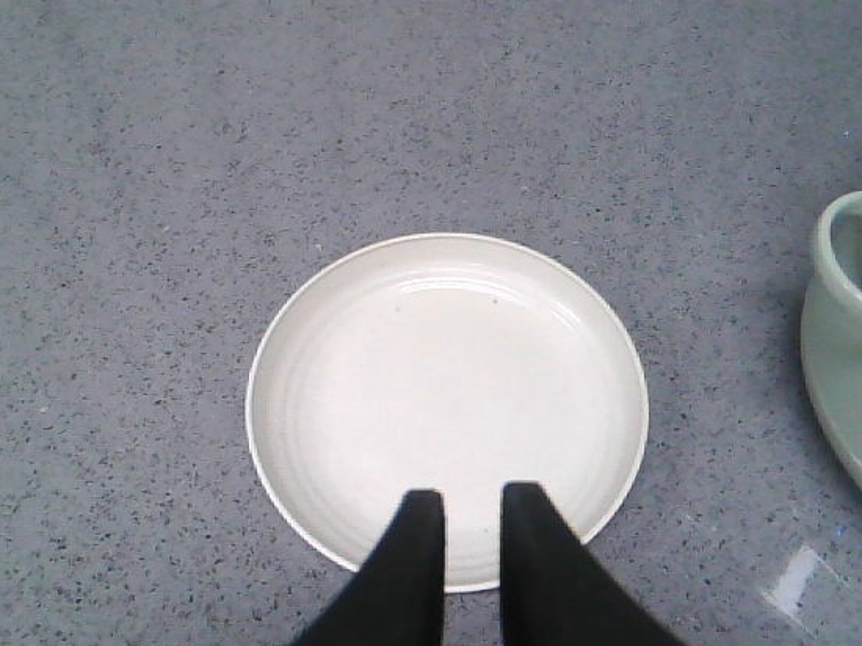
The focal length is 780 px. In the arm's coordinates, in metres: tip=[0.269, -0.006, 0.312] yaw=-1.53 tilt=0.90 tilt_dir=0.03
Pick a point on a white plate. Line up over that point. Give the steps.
White plate: pixel (447, 361)
Going straight down, the gripper lands at: (472, 538)
Error right in the image ≈ -0.002 m
Error up in the image ≈ 0.163 m
Image right, in the arm's axes = (cos(yaw), sin(yaw)) = (cos(-1.53), sin(-1.53)) = (0.041, -0.999)
Image up, in the arm's axes = (-sin(yaw), cos(yaw)) = (0.999, 0.041)
Move = error right × image right + error up × image up = -0.002 × (0.041, -0.999) + 0.163 × (0.999, 0.041) = (0.163, 0.009) m
New position = tip + move = (0.269, -0.006) + (0.163, 0.009) = (0.432, 0.003) m
Length of the move = √(0.163² + 0.009²) = 0.163 m
Lined up already (within 0.02 m)? 0.163 ≥ 0.02, so no
